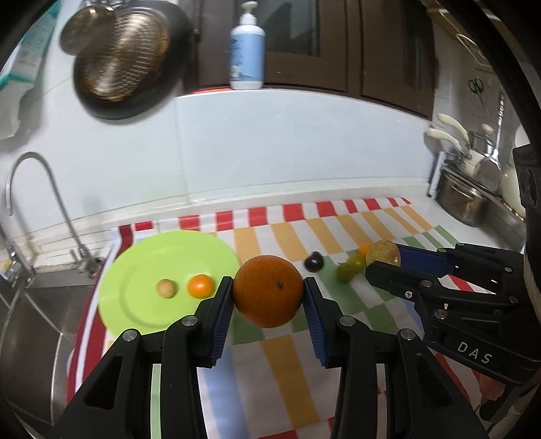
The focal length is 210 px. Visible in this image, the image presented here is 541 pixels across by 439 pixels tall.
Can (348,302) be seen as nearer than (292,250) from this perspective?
Yes

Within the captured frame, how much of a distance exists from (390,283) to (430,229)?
0.408 m

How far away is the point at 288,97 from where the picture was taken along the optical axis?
12.48 inches

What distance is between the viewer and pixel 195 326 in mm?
75

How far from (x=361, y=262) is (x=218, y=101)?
34.5cm

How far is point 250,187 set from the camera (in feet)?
1.325

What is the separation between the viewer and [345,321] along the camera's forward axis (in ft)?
0.256

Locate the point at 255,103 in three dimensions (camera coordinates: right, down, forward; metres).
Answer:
(-0.022, -0.218, 0.311)

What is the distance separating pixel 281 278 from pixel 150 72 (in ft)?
1.058

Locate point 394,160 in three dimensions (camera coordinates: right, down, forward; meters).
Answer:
(0.335, -0.184, 0.457)

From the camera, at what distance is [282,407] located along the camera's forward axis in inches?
5.69

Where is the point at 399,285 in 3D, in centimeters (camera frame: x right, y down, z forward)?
(8.5, 3.6, 11.1)

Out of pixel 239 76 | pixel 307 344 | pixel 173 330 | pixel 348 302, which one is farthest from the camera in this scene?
pixel 239 76

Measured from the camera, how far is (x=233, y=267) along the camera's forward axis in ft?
0.921

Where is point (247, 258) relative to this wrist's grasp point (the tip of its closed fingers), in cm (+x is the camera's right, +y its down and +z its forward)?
(-3.3, 1.1, 19.3)

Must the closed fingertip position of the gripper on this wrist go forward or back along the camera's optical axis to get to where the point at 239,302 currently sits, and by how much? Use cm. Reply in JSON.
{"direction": "back", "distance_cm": 2.2}

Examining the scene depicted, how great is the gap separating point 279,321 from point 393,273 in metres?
0.081

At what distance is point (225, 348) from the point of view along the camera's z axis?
0.655 feet

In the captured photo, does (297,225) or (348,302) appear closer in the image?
(348,302)

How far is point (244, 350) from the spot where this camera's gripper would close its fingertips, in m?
0.122

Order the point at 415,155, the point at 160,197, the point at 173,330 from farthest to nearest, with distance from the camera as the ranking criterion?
the point at 415,155
the point at 160,197
the point at 173,330

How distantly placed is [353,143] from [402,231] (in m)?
0.220

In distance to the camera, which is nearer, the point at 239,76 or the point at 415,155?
the point at 239,76

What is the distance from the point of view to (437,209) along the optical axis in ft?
1.561

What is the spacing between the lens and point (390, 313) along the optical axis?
22.8 centimetres

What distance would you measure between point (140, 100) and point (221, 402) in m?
0.408

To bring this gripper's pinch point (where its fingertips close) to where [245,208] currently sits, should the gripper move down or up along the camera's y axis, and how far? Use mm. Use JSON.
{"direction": "up", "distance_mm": 76}
